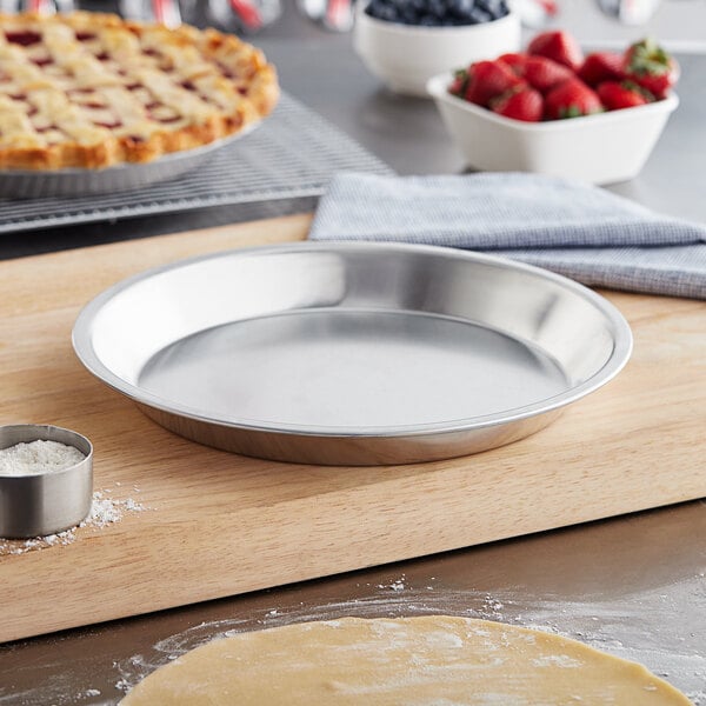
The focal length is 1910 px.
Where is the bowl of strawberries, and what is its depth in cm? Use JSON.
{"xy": [561, 108], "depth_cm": 112.2}
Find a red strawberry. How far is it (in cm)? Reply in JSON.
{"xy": [651, 67], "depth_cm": 114.4}
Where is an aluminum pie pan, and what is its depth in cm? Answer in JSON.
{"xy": [351, 351], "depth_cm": 87.5}
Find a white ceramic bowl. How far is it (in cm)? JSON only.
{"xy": [554, 139], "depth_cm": 111.5}
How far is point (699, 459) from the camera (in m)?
0.823
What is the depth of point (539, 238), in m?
0.973
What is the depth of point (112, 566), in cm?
75.0
